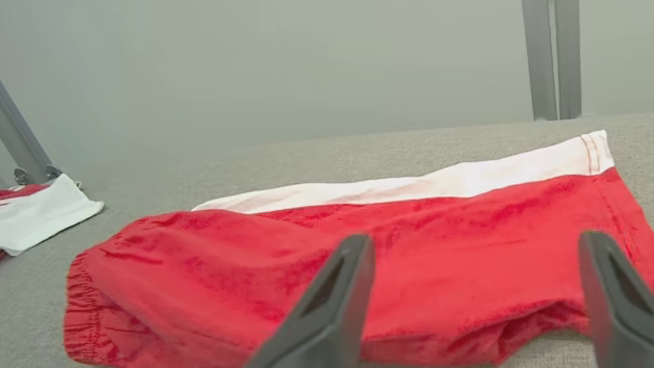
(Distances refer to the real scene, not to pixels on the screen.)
(1) How far would I have to move to get from pixel <79, 52> to pixel <191, 95> in a straight line?
Solution: 8.2 in
(2) Identify the one closer to the camera: pixel <191, 95> or pixel <479, 37>.
Solution: Pixel <479, 37>
(3) Checking: how far is pixel <463, 42> from pixel <520, 21>?
Solution: 3.5 in
